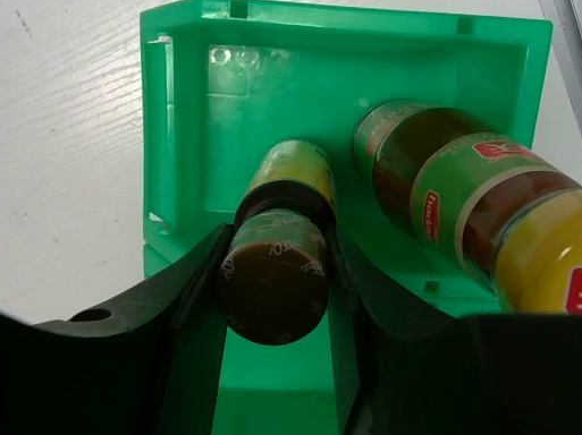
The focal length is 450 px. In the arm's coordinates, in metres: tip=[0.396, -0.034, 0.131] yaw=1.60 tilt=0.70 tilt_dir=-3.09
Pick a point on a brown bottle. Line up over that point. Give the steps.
Brown bottle: pixel (289, 180)
Going straight down, the gripper lands at: (281, 235)
Offset right in the picture ≈ 0.004 m
Offset up in the picture ≈ 0.018 m
Picture right, in the arm's axes = (cos(yaw), sin(yaw)) = (cos(1.60), sin(1.60)) = (-0.029, 1.000)
Picture up, in the arm's axes = (-sin(yaw), cos(yaw)) = (-1.000, -0.029)
Move = offset right × picture right + offset up × picture up = 0.004 × (-0.029, 1.000) + 0.018 × (-1.000, -0.029) = (-0.018, 0.003) m
New position = tip + move = (0.396, -0.034) + (-0.018, 0.003) = (0.378, -0.031) m
Length of the move = √((-0.018)² + 0.003²) = 0.018 m
Lined up before moving (within 0.02 m)? 0.018 < 0.02, so yes
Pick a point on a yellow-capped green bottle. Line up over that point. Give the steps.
Yellow-capped green bottle: pixel (470, 202)
Going straight down, the gripper lands at: (281, 235)
Offset right in the picture ≈ 0.049 m
Offset up in the picture ≈ 0.021 m
Picture right, in the arm's axes = (cos(yaw), sin(yaw)) = (cos(1.60), sin(1.60)) = (-0.029, 1.000)
Picture up, in the arm's axes = (-sin(yaw), cos(yaw)) = (-1.000, -0.029)
Move = offset right × picture right + offset up × picture up = 0.049 × (-0.029, 1.000) + 0.021 × (-1.000, -0.029) = (-0.022, 0.048) m
New position = tip + move = (0.396, -0.034) + (-0.022, 0.048) = (0.374, 0.014) m
Length of the move = √((-0.022)² + 0.048²) = 0.053 m
Lined up before moving (within 0.02 m)? 0.053 ≥ 0.02, so no
